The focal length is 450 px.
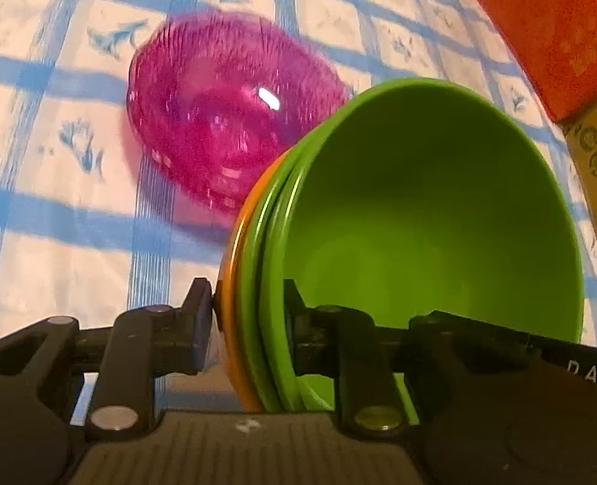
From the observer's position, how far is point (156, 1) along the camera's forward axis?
0.372 meters

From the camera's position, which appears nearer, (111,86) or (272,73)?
(111,86)

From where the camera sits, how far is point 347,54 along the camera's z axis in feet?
1.515

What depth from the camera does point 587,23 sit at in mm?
545

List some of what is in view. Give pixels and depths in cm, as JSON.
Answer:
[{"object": "red bag", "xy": [572, 1], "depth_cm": 55.4}, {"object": "blue-checked tablecloth", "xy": [29, 134], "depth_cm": 27.6}]

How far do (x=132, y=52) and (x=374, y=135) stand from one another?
0.269m

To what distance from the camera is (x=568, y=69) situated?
23.75 inches

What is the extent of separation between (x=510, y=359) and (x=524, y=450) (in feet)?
0.102

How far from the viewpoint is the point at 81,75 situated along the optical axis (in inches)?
12.21

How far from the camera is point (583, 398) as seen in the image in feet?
0.212

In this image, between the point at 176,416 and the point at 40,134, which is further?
the point at 40,134

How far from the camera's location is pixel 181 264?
0.300 meters

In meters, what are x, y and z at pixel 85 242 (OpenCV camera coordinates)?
(-0.139, 0.003, 0.274)

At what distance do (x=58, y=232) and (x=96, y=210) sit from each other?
0.031 metres

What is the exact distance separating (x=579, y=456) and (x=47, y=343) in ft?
0.321

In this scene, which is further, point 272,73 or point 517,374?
point 272,73

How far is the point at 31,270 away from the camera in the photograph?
0.249m

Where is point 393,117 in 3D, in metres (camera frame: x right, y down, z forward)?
(0.037, -0.046, 0.164)
